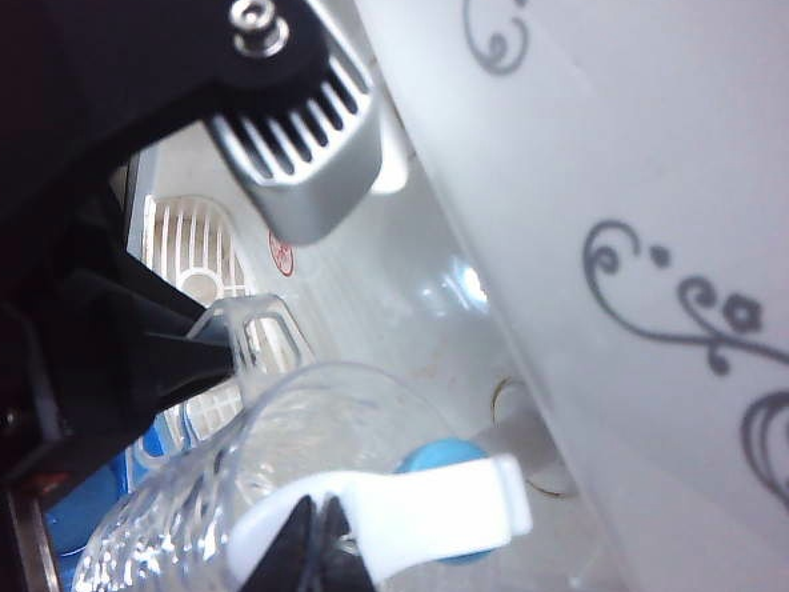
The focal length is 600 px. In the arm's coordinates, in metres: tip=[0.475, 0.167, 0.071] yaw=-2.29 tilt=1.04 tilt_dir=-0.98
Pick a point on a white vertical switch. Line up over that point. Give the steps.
White vertical switch: pixel (401, 512)
Going straight down, the gripper lands at: (313, 512)
Offset right in the image ~ 0.014 m
Offset up in the image ~ 0.000 m
Image right, in the arm's axes = (cos(yaw), sin(yaw)) = (cos(-2.29), sin(-2.29)) = (-0.659, -0.752)
Image up, in the arm's axes = (-sin(yaw), cos(yaw)) = (0.752, -0.659)
Move = offset right * image right + offset up * image up = 0.014 * (-0.659, -0.752) + 0.000 * (0.752, -0.659) = (-0.009, -0.011) m
New position = tip + move = (0.475, 0.167) + (-0.009, -0.011) = (0.466, 0.156) m
Length of the move = sqrt((-0.009)**2 + (-0.011)**2) = 0.014 m
Lined up already (within 0.02 m)? 0.014 < 0.02, so yes
